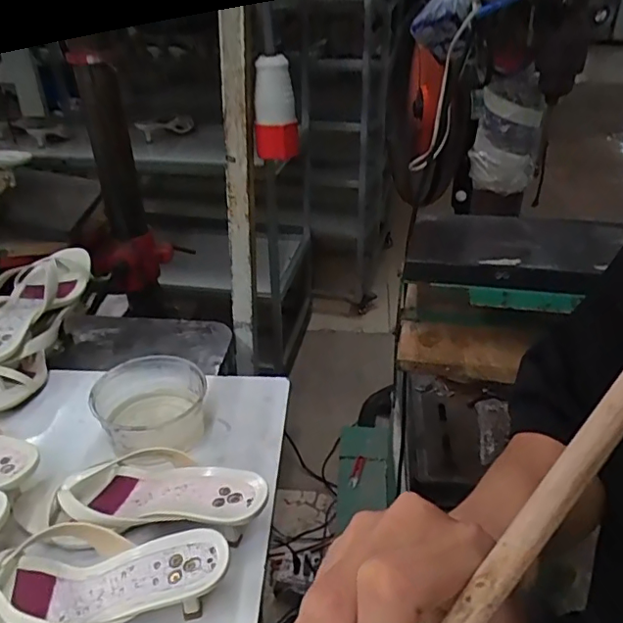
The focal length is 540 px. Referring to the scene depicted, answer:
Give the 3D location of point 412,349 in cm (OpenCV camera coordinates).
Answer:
(11.5, 4.3, 61.9)

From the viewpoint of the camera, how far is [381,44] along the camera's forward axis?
2068 millimetres

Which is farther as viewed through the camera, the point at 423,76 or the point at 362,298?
the point at 362,298

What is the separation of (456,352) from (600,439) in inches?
17.90

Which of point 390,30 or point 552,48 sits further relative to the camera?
point 390,30

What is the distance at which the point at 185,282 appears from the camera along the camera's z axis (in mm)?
1627

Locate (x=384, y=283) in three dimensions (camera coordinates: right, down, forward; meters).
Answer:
(0.322, -0.123, 2.406)

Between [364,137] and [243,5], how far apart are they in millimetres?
1396

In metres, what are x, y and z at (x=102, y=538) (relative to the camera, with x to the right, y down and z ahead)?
(-0.170, 0.184, 0.443)

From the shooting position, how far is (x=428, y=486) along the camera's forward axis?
837 millimetres

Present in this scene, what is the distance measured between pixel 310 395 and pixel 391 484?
0.59m

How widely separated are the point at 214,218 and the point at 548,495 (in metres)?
2.18

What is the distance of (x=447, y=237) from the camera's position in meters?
0.85

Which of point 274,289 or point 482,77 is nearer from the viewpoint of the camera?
point 482,77

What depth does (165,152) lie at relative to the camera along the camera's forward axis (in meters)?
1.63

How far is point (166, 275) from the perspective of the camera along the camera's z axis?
1542 mm

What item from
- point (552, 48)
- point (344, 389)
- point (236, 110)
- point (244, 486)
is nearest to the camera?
point (244, 486)

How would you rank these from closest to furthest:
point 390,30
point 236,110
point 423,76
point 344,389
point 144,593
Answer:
point 144,593 → point 236,110 → point 423,76 → point 344,389 → point 390,30

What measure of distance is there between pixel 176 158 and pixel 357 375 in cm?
94.5

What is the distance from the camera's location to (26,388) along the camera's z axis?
2.123 ft

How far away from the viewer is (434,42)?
36.25 inches

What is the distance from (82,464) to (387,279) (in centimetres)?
198.8

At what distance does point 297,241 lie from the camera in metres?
2.03
